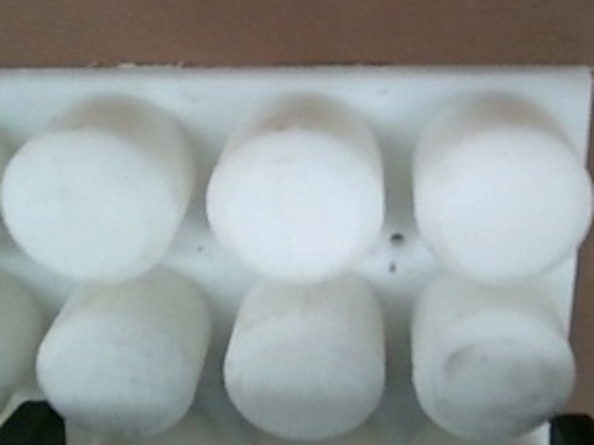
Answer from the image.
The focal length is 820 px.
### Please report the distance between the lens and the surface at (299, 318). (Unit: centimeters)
Around 14 centimeters.

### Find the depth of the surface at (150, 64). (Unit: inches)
Roughly 5 inches from the viewpoint.

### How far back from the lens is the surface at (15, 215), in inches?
Looks like 5 inches.

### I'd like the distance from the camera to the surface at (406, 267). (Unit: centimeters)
It's roughly 15 centimeters from the lens.

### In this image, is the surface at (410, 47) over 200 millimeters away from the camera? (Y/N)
N

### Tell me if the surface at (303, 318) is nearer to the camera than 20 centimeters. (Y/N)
Y

